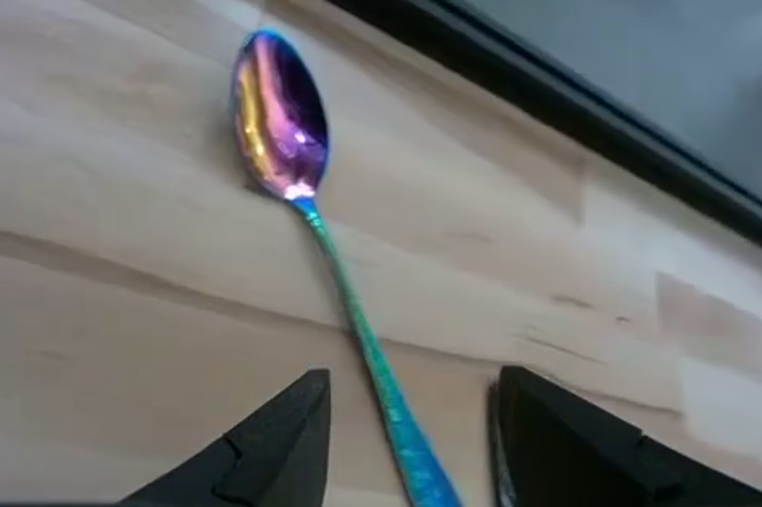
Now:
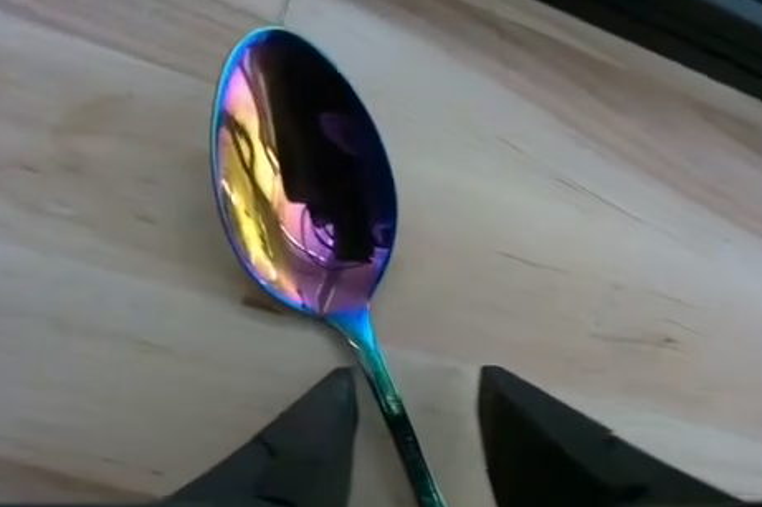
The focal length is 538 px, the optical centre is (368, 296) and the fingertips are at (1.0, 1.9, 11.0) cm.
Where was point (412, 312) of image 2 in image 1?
[341, 205]
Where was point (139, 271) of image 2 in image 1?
[182, 162]
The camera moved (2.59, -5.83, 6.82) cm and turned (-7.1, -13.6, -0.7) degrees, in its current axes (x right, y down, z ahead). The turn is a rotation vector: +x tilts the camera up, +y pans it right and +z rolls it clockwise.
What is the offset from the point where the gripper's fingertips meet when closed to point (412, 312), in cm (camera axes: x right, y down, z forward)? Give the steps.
Match in image 1: (341, 205)
Lens distortion: small
With the camera's turn undone = (341, 205) rotated by (7.1, 13.6, 0.7) degrees = (473, 133)
Parallax in y = 133 − 312 = -179 px
Pixels from centre = 133 − 296 = -163 px
Depth = (focal length × move down − pixels from centre × move ahead) ÷ parallax = (538 × (-5.83) − (-163) × 6.82) ÷ (-179) = (-3136.54 − (-1111.66)) ÷ (-179) = -2024.88 ÷ (-179) = 11.3 cm
Right of the camera = (x − centre x) × depth ÷ focal length = (412 − 368) × 11.3 ÷ 538 = 0.9 cm
Down from the camera = (y − centre y) × depth ÷ focal length = (312 − 296) × 11.3 ÷ 538 = 0.3 cm
From the fingertips = (right, down, depth) − fingertips = (0.9, 0.3, 11.3) − (1.0, 1.9, 11.0) = (-0.1, -1.6, 0.3) cm
Is that point where the fingertips would close? maybe
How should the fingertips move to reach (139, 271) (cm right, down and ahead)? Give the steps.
Match in image 1: (182, 162)
Lens distortion: small
With the camera's turn undone = (182, 162) rotated by (7.1, 13.6, 0.7) degrees = (314, 96)
Parallax in x = 314 − 139 = 175 px
Pixels from centre = 314 − 368 = -54 px
Depth = (focal length × move right − pixels from centre × move ahead) ÷ parallax = (538 × 2.59 − (-54) × 6.82) ÷ 175 = (1393.42 − (-368.28)) ÷ 175 = 1761.7 ÷ 175 = 10.1 cm
Right of the camera = (x − centre x) × depth ÷ focal length = (139 − 368) × 10.1 ÷ 538 = -4.3 cm
Down from the camera = (y − centre y) × depth ÷ focal length = (271 − 296) × 10.1 ÷ 538 = -0.5 cm
From the fingertips = (right, down, depth) − fingertips = (-4.3, -0.5, 10.1) − (1.0, 1.9, 11.0) = (-5.3, -2.4, -0.9) cm
Is that point where the fingertips would close? no
